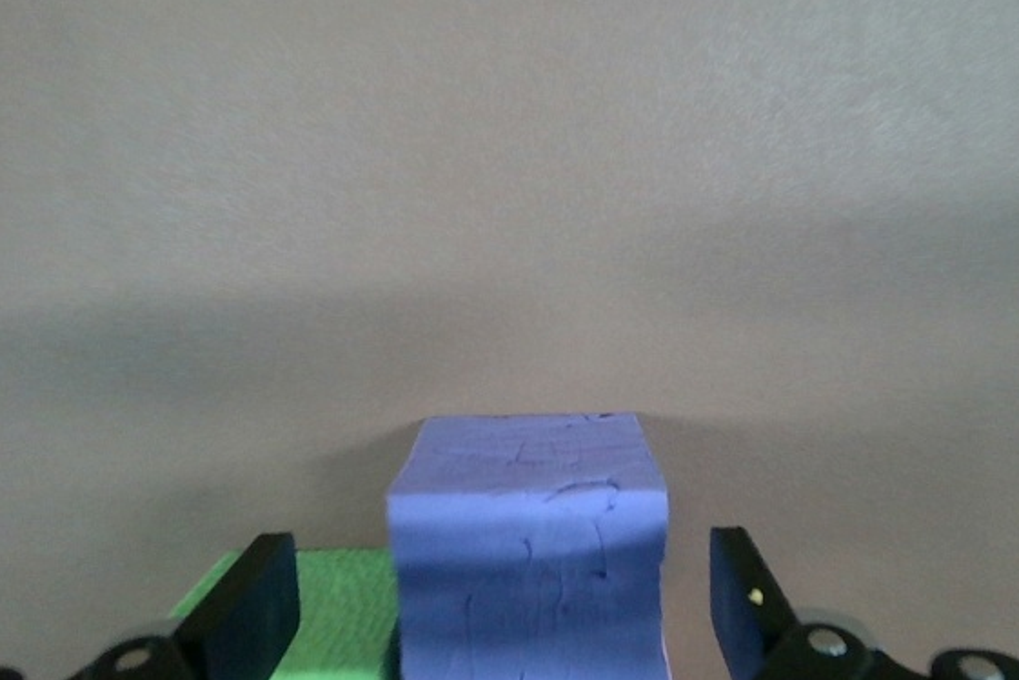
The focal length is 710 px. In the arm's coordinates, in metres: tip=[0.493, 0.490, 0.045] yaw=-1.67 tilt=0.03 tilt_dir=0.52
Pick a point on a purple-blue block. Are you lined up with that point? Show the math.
Purple-blue block: at (525, 520)
Going straight down, the gripper lands at: (506, 539)
Gap right in the image ≈ 0.005 m
Gap up in the image ≈ 0.011 m
Image right, in the arm's axes = (cos(yaw), sin(yaw)) = (cos(-1.67), sin(-1.67)) = (-0.099, -0.995)
Image up, in the arm's axes = (-sin(yaw), cos(yaw)) = (0.995, -0.099)
Move = gap right · image right + gap up · image up = 0.005 · (-0.099, -0.995) + 0.011 · (0.995, -0.099) = (0.010, -0.006) m
Goal = tip + move = (0.493, 0.490) + (0.010, -0.006) = (0.503, 0.484) m
Distance to move = √(0.010² + (-0.006)²) = 0.012 m
Lined up (within 0.02 m)? 0.012 < 0.02, so yes
